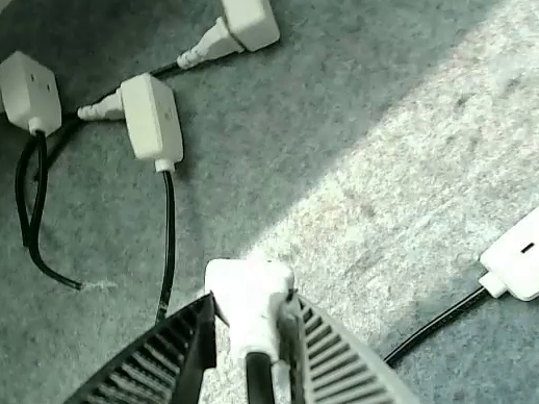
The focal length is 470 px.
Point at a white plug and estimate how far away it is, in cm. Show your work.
Location: (148, 101)
Edges: (142, 75), (162, 170)
Apparent size = √((162 − 142)² + (170 − 75)²) = 97 px
Real size ≈ 5.3 cm
Depth = focal length × real size ÷ apparent size = 470 × 5.3 ÷ 97 = 25.7 cm
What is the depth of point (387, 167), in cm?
25.3
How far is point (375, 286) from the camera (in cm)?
25.1
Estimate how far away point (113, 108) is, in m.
0.273
